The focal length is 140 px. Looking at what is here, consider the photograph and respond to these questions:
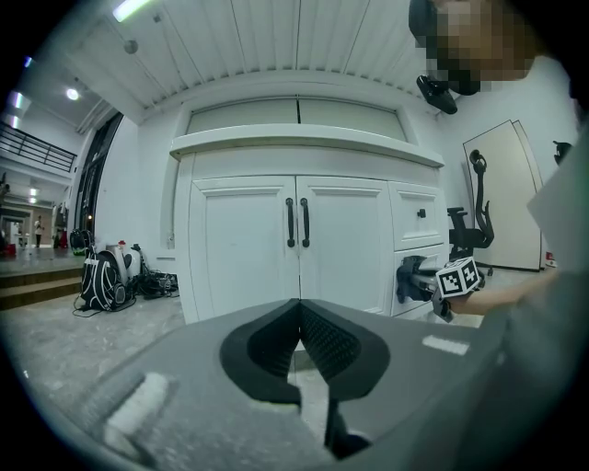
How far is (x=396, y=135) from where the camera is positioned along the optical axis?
1.59m

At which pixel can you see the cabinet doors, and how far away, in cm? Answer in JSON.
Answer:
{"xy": [292, 251], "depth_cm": 33.4}

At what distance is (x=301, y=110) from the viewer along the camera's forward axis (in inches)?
60.76

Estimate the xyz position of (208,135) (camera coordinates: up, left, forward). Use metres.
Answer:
(0.258, 0.233, 0.290)

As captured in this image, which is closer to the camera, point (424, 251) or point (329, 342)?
point (329, 342)

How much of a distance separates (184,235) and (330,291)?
408 millimetres

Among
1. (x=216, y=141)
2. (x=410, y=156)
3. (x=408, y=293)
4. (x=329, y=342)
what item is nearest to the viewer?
(x=329, y=342)

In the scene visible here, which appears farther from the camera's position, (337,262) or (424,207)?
(424,207)

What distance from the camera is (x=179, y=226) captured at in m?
0.30

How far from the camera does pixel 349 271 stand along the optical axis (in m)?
0.35

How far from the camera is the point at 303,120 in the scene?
1.53 meters

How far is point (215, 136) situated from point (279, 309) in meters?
0.42

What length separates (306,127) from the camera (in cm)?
31.7

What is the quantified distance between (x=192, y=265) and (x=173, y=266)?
152.6cm

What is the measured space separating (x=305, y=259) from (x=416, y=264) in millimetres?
352

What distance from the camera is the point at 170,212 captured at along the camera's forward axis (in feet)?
4.57

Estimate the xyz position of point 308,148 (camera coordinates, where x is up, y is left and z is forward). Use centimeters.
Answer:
(23.2, -3.6, 35.0)

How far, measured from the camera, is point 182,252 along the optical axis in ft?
0.98
